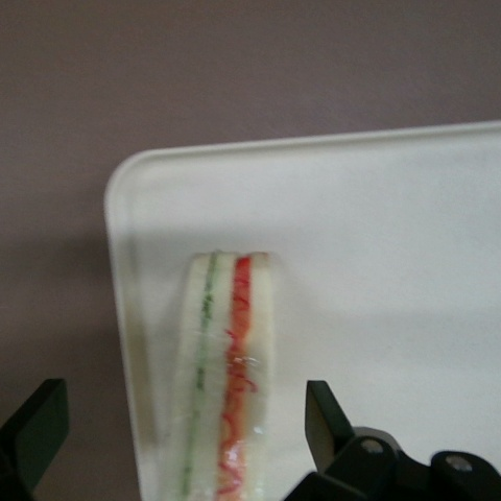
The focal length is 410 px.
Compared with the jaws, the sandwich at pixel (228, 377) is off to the right.
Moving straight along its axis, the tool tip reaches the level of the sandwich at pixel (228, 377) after 46 millimeters.
